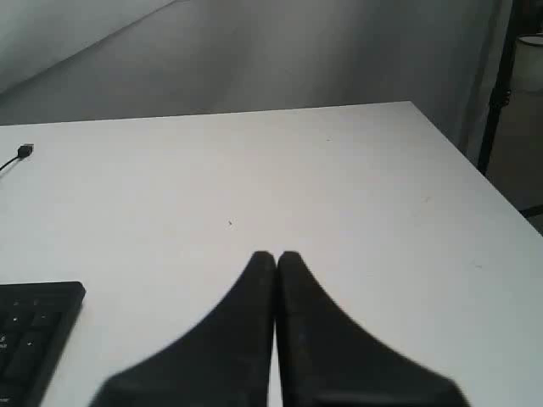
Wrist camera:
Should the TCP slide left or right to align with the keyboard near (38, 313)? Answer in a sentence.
In the photo, the keyboard near (38, 313) is found to the left of the gripper.

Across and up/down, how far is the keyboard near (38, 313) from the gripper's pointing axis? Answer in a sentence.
The alignment correction needed for the keyboard near (38, 313) in the end effector's frame is 172 mm to the left and 124 mm down.

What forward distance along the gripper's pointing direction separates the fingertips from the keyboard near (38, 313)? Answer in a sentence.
Depth-wise, along the approach, the keyboard near (38, 313) lies in front of the fingers by 162 mm.

